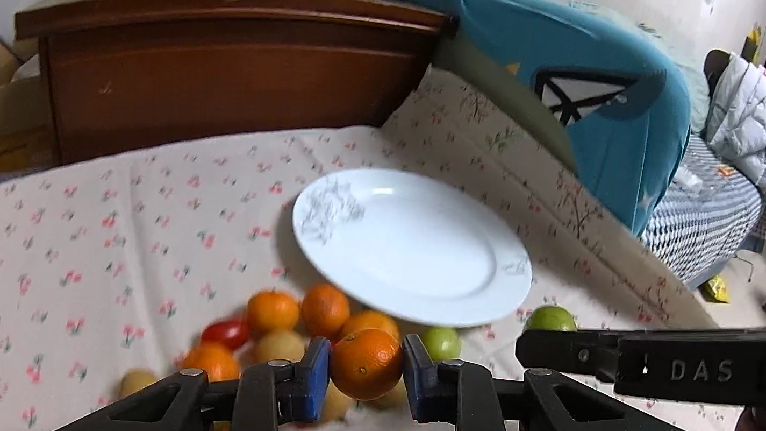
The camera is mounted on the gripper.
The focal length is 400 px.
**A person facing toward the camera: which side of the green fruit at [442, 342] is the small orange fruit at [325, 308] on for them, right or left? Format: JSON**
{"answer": "right"}

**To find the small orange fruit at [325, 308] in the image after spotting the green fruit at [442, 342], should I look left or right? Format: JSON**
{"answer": "left"}

